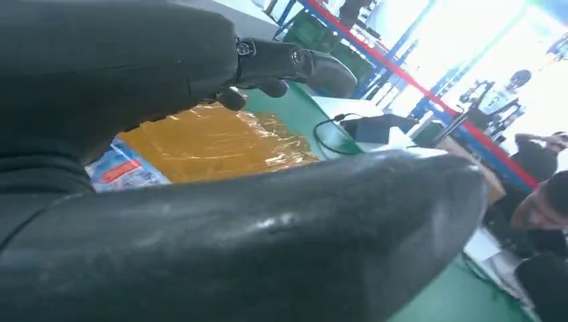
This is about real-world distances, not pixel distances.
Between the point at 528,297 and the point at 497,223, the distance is 286 millimetres.
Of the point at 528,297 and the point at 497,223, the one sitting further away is the point at 497,223.
